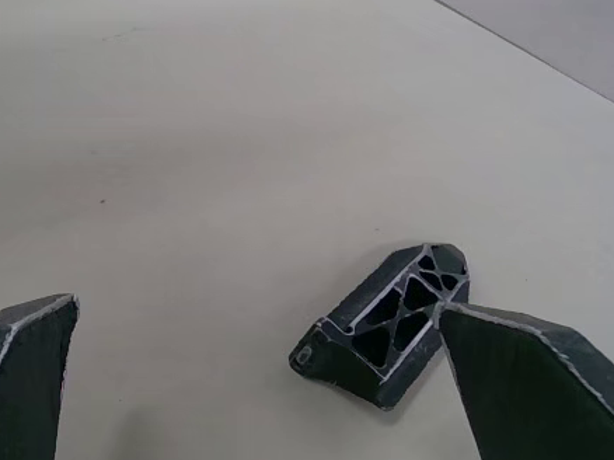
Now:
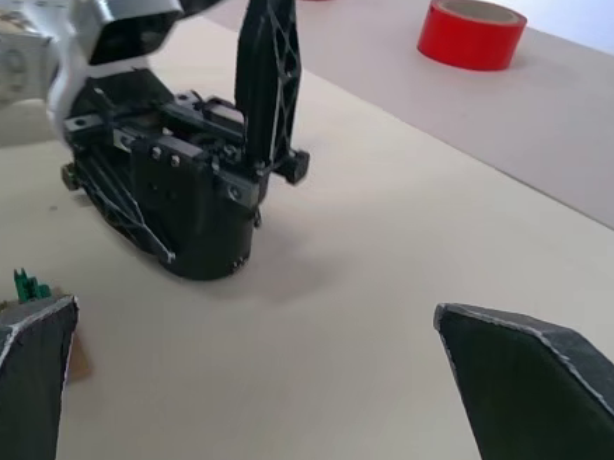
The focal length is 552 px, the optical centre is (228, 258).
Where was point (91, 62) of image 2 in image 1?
out of view
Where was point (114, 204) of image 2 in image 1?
moved
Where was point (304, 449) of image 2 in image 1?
[99, 183]
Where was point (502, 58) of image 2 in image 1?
out of view
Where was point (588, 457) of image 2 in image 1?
on the gripper
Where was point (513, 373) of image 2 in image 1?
on the gripper
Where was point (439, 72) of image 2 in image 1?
out of view
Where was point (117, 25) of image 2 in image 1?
out of view
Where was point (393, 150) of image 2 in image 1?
out of view
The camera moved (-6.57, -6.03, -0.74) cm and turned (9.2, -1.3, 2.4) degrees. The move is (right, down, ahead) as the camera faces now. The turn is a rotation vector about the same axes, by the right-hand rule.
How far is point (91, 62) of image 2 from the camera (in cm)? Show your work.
Match in image 1: out of view, so can't triangulate
Depth ≈ 26.5 cm
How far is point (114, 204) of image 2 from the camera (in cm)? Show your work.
Match in image 1: it moved, so can't triangulate
Depth ≈ 26.3 cm
